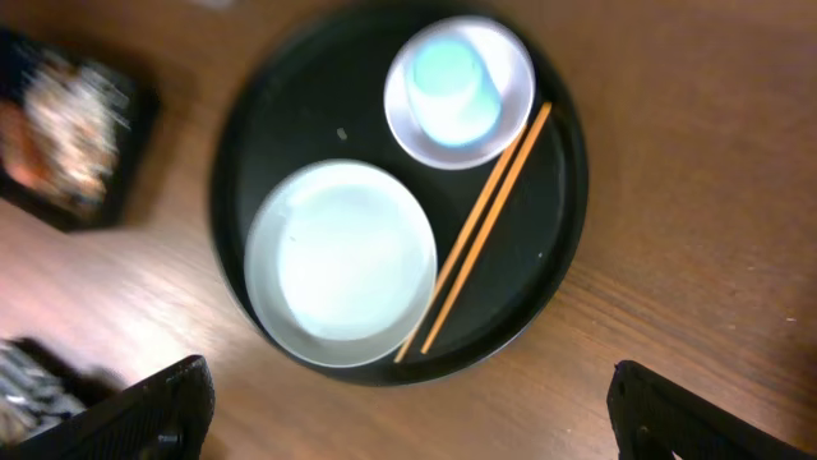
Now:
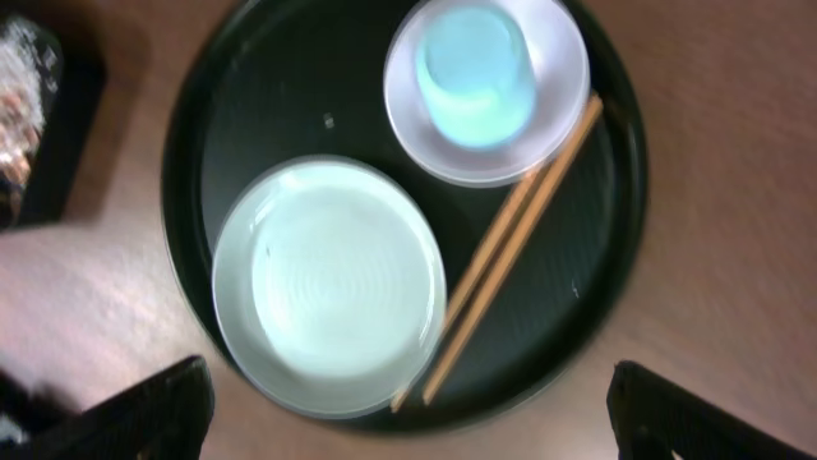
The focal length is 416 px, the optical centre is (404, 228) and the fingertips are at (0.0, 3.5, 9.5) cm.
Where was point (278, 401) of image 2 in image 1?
[301, 360]
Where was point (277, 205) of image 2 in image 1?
[300, 199]
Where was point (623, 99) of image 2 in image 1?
[563, 104]
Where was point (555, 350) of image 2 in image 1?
[526, 304]
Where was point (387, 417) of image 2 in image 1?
[391, 368]
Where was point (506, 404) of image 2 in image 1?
[486, 352]
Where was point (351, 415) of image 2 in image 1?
[363, 366]
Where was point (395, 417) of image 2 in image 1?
[397, 367]
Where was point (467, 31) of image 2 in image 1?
[442, 55]
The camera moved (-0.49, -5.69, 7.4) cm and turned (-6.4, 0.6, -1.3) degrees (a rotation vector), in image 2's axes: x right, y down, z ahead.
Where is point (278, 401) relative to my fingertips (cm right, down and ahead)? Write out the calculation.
In image 1: (301, 360)
Lens distortion: small
Corrected for the turn = (301, 360) rotated by (6.4, -0.6, 1.3) degrees = (297, 308)
Parallax in y = 308 − 401 = -93 px
Pixels from centre = 308 − 228 = 80 px
Depth = (focal length × move down − pixels from centre × move ahead) ÷ parallax = (416 × (-5.69) − 80 × 7.4) ÷ (-93) = (-2367.04 − 592) ÷ (-93) = -2959.04 ÷ (-93) = 31.8 cm
Right of the camera ≈ -9.7 cm
Down from the camera ≈ 13.4 cm
From the fingertips = (right, down, depth) − fingertips = (-9.7, 13.4, 31.8) − (0.0, 3.5, 9.5) = (-9.7, 9.9, 22.3) cm
Between the fingers? no
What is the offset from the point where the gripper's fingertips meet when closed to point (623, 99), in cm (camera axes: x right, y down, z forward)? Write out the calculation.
In image 1: (563, 104)
Lens distortion: small
Corrected for the turn = (563, 104) rotated by (6.4, -0.6, 1.3) degrees = (568, 56)
Parallax in x = 568 − 623 = -55 px
Pixels from centre = 568 − 404 = 164 px
Depth = (focal length × move right − pixels from centre × move ahead) ÷ parallax = (416 × (-0.49) − 164 × 7.4) ÷ (-55) = (-203.84 − 1213.6) ÷ (-55) = -1417.44 ÷ (-55) = 25.8 cm
Right of the camera ≈ 13.7 cm
Down from the camera ≈ -8.2 cm
From the fingertips = (right, down, depth) − fingertips = (13.7, -8.2, 25.8) − (0.0, 3.5, 9.5) = (13.7, -11.7, 16.3) cm
Between the fingers? no
